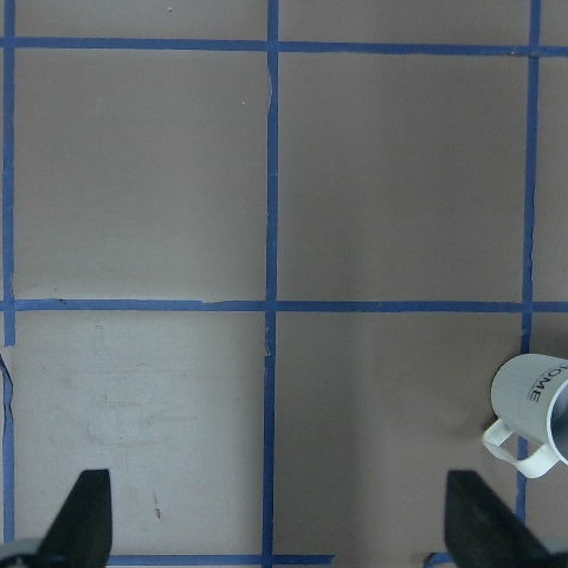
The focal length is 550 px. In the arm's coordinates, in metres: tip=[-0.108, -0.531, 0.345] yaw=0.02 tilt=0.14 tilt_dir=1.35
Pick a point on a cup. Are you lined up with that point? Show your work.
Cup: pixel (548, 399)
Where the gripper would land: (236, 355)
Gap right in the image: about 0.238 m
Gap up in the image: about -0.029 m
Image right, in the arm's axes = (cos(yaw), sin(yaw)) = (cos(0.02), sin(0.02)) = (1.000, 0.020)
Image up, in the arm's axes = (-sin(yaw), cos(yaw)) = (-0.020, 1.000)
Move = gap right * image right + gap up * image up = 0.238 * (1.000, 0.020) + (-0.029) * (-0.020, 1.000) = (0.239, -0.024) m
New position = tip + move = (-0.108, -0.531) + (0.239, -0.024) = (0.131, -0.555) m
Distance to move = sqrt(0.239^2 + (-0.024)^2) = 0.240 m
Lined up (within 0.02 m)? 0.240 >= 0.02, so no
